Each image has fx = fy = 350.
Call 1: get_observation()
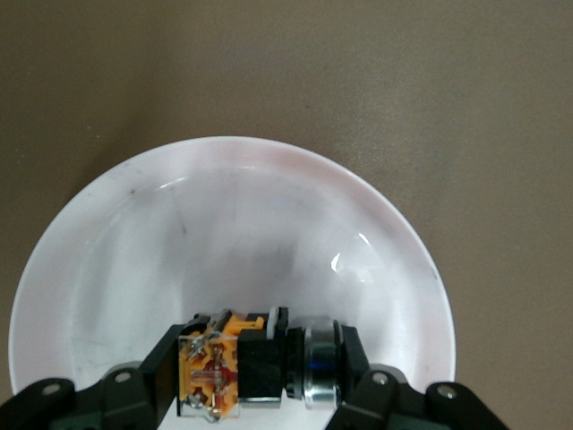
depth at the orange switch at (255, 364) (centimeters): 12.9
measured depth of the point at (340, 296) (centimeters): 15.8
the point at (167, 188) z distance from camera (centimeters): 15.6
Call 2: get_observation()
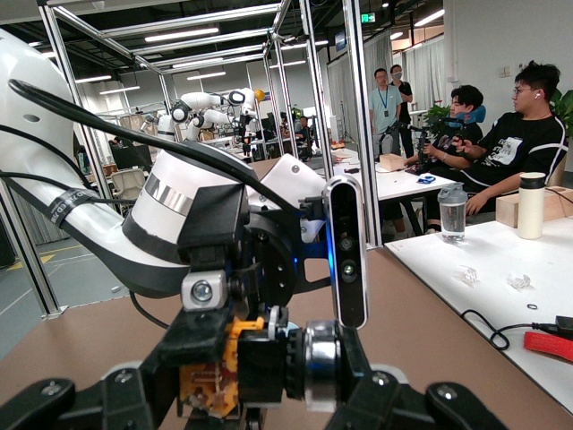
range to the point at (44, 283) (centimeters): 111.2
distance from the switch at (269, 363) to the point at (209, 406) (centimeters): 2.7
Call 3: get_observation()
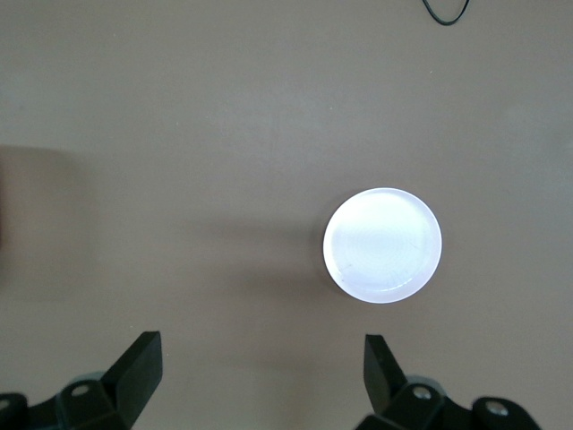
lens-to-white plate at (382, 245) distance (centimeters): 55.7
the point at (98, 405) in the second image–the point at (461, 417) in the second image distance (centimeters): 10.6
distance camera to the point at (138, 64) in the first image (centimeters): 15.4
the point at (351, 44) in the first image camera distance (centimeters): 14.8
